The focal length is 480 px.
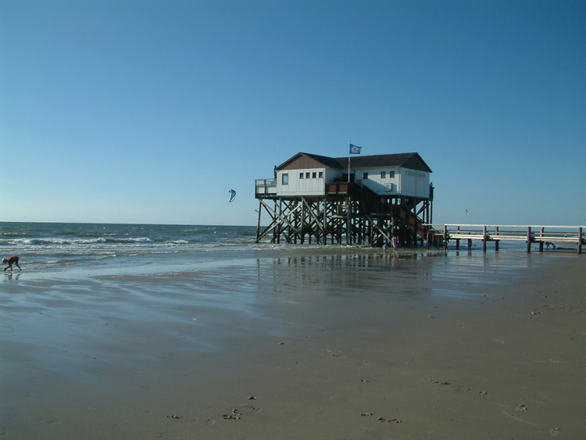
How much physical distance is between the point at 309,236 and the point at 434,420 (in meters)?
38.0

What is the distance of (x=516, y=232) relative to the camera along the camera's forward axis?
35406 mm

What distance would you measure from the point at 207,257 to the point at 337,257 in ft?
23.4

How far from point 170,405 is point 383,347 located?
321 centimetres

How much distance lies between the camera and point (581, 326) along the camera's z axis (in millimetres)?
7969

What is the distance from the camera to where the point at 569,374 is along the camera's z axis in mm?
5488

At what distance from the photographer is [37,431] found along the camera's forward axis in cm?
419

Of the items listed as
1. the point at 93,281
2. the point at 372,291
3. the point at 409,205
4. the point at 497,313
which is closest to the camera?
the point at 497,313

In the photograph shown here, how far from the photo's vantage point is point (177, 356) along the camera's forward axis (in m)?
6.30

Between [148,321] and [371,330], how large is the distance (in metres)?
3.88

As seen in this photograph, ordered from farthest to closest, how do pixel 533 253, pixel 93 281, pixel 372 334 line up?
pixel 533 253
pixel 93 281
pixel 372 334

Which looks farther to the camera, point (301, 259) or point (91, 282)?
point (301, 259)

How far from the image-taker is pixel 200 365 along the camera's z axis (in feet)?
19.5

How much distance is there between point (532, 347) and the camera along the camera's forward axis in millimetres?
6676

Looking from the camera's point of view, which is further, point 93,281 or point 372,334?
point 93,281

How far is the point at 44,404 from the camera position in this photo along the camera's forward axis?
186 inches

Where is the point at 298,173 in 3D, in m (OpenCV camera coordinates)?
(0.50, -3.94, 41.25)

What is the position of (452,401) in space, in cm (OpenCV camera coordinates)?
(157, 179, 475)

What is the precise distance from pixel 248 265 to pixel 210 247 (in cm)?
1948

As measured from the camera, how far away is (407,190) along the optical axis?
127ft

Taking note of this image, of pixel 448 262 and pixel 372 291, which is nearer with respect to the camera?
pixel 372 291

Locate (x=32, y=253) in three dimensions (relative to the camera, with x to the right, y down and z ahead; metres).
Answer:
(-15.30, 1.97, 28.31)

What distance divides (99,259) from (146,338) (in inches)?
724
